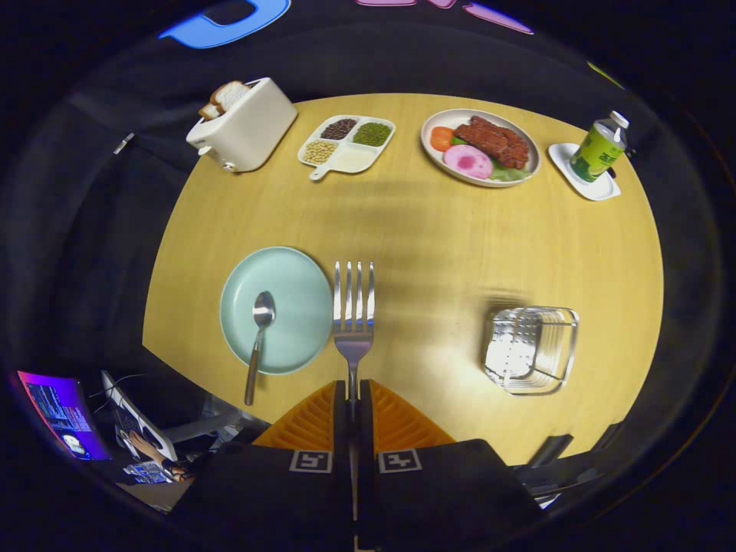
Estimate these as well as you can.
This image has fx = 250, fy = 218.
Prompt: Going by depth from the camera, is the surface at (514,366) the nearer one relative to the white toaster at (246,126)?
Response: yes

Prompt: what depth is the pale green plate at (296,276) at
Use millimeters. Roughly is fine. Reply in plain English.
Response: Around 370 mm.

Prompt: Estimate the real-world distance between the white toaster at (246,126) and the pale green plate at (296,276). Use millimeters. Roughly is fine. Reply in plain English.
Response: Estimated: 359 mm.

